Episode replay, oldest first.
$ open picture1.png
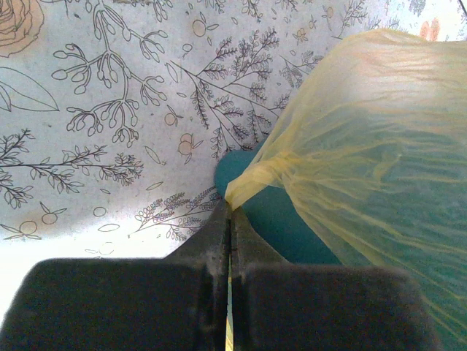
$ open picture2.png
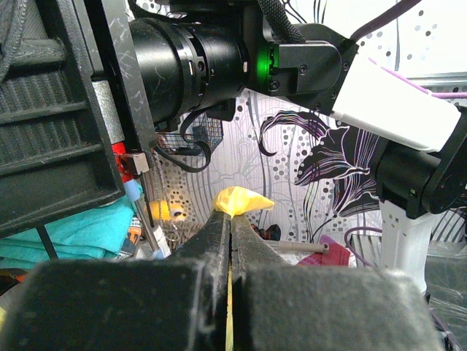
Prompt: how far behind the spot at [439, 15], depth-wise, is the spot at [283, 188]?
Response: Around 11.3 inches deeper.

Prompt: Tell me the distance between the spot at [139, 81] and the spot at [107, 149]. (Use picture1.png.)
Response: Close to 1.5 inches.

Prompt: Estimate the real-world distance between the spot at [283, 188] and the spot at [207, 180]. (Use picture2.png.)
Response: About 9.4 inches apart.

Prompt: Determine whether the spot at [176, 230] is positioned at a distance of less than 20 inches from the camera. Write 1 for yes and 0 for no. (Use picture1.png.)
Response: 1

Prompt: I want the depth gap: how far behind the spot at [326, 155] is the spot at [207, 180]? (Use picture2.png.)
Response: 5.4 inches more distance.

